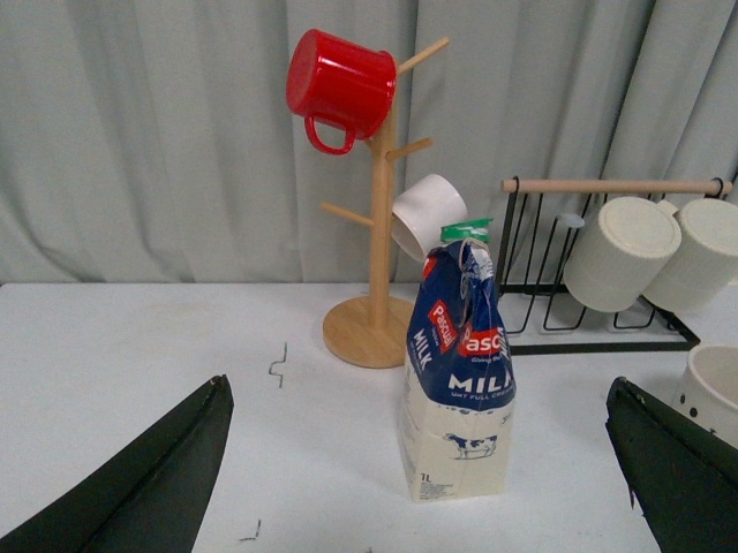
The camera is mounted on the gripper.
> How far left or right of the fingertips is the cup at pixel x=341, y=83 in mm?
Left: 30 mm
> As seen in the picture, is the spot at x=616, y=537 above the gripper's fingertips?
No
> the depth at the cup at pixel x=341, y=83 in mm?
Approximately 354 mm
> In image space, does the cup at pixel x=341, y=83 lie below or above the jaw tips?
Above
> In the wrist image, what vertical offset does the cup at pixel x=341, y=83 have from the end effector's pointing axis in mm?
Up: 26 mm
